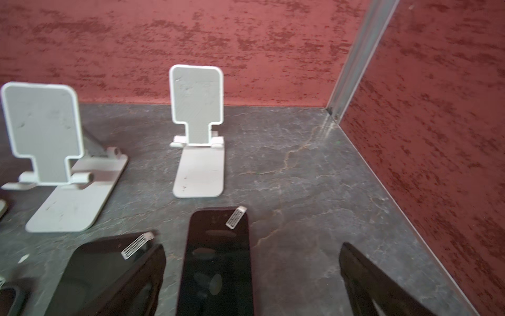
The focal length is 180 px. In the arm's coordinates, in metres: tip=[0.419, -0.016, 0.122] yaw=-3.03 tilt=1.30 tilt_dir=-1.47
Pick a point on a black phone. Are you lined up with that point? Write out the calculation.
Black phone: at (216, 278)
Going straight down, the gripper lands at: (241, 300)
Offset right in the picture ~ -0.024 m
Offset up in the picture ~ 0.017 m
Picture right, in the arm's axes = (cos(yaw), sin(yaw)) = (cos(-3.03), sin(-3.03)) = (-0.994, -0.111)
Picture up, in the arm's axes = (-sin(yaw), cos(yaw)) = (0.111, -0.994)
Move = offset right * picture right + offset up * picture up = -0.024 * (-0.994, -0.111) + 0.017 * (0.111, -0.994) = (0.026, -0.014) m
Target = tip + move = (0.419, -0.016) + (0.026, -0.014) = (0.445, -0.030) m
Length of the move = sqrt(0.026**2 + (-0.014)**2) = 0.030 m
Lined up (within 0.02 m)? 0.030 >= 0.02, so no
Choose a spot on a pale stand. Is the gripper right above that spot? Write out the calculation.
Pale stand: at (48, 137)
Going straight down, the gripper lands at: (241, 300)
Offset right in the picture ~ -0.203 m
Offset up in the picture ~ 0.110 m
Picture right, in the arm's axes = (cos(yaw), sin(yaw)) = (cos(-3.03), sin(-3.03)) = (-0.994, -0.111)
Picture up, in the arm's axes = (-sin(yaw), cos(yaw)) = (0.111, -0.994)
Move = offset right * picture right + offset up * picture up = -0.203 * (-0.994, -0.111) + 0.110 * (0.111, -0.994) = (0.214, -0.087) m
Target = tip + move = (0.419, -0.016) + (0.214, -0.087) = (0.633, -0.103) m
Length of the move = sqrt(0.214**2 + (-0.087)**2) = 0.231 m
Lined up (within 0.02 m)? 0.231 >= 0.02, so no
